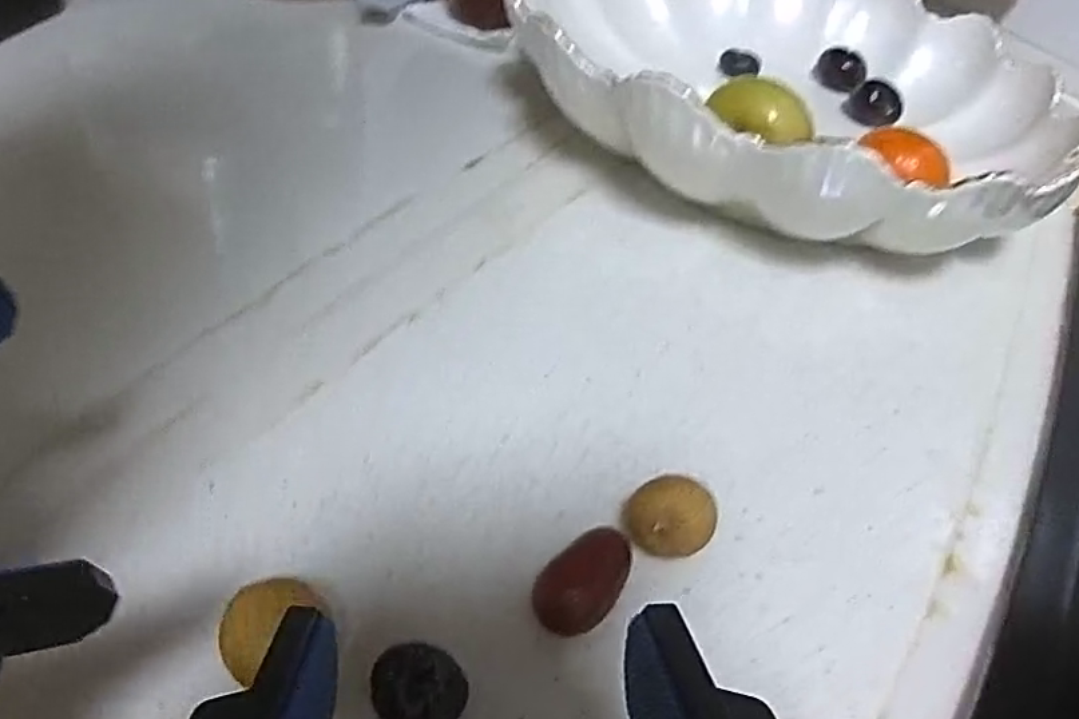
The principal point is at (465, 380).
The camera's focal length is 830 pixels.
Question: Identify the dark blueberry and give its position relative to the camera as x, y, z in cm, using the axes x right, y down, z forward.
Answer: (-1.3, 6.2, 17.3)

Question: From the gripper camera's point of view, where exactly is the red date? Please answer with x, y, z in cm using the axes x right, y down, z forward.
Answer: (2.5, 4.2, 19.3)

